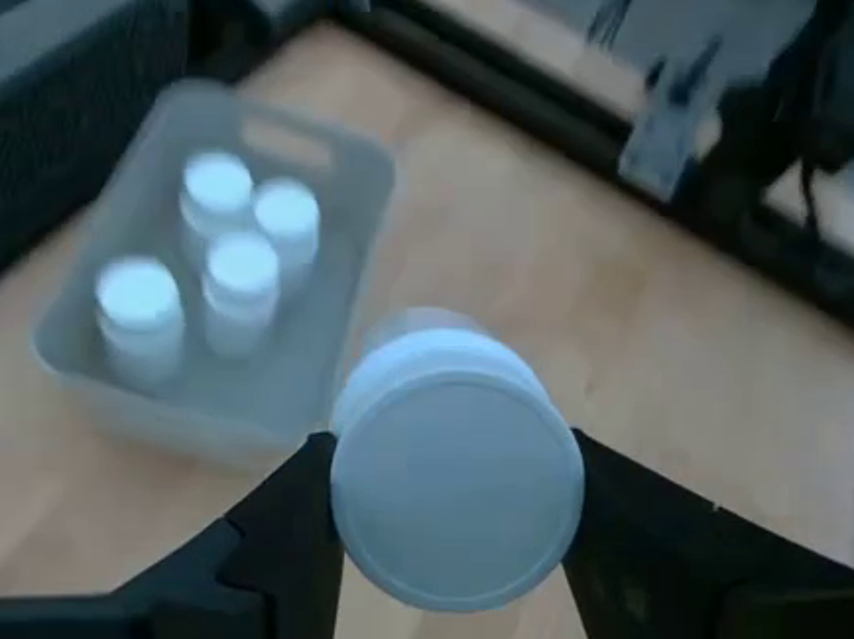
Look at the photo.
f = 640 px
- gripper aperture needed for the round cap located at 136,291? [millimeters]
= 35
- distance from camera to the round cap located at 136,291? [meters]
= 0.290
